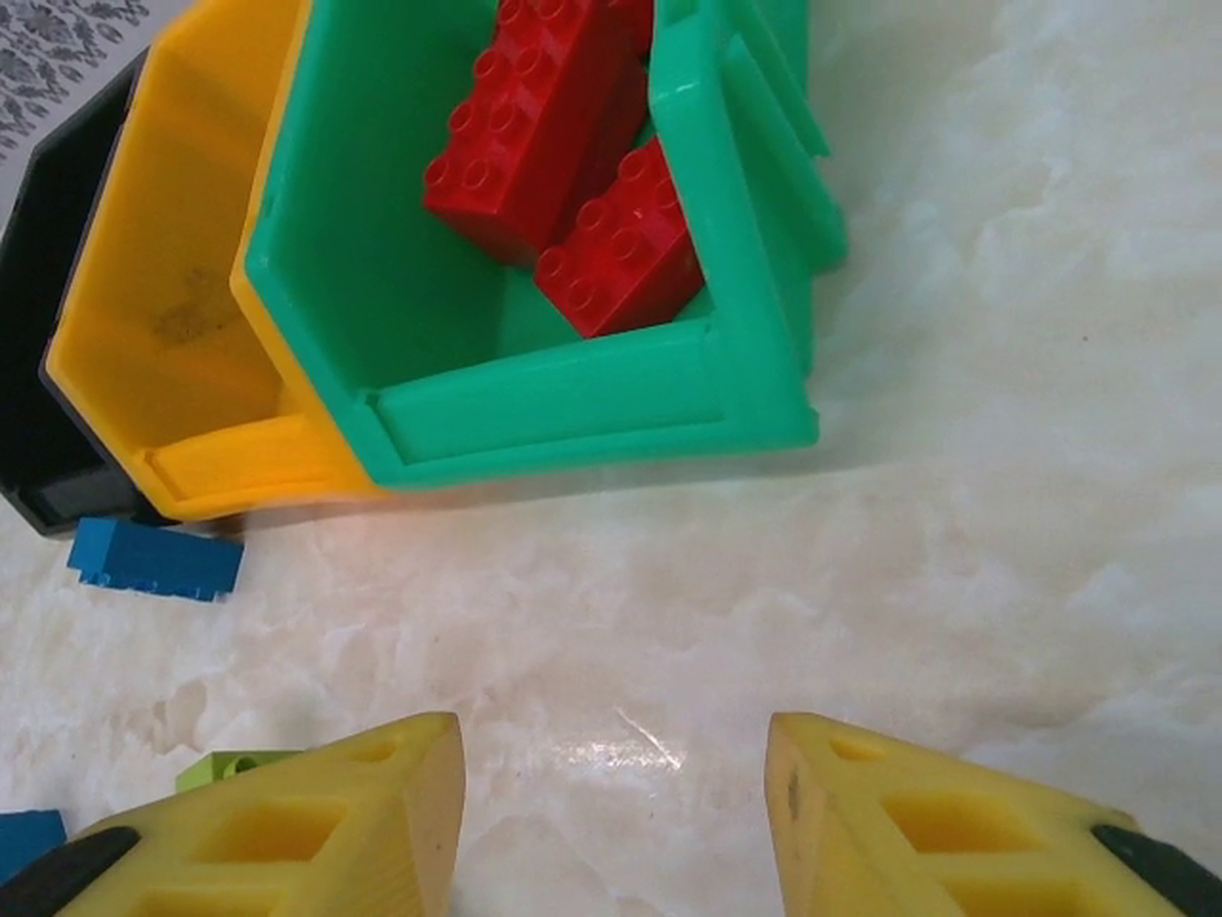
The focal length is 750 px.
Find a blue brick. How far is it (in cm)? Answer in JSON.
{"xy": [117, 554], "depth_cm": 26.0}
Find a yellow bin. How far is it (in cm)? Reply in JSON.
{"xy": [193, 390], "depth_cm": 27.5}
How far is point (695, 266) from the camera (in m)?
0.19
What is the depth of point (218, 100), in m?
0.29
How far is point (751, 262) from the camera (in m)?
0.12
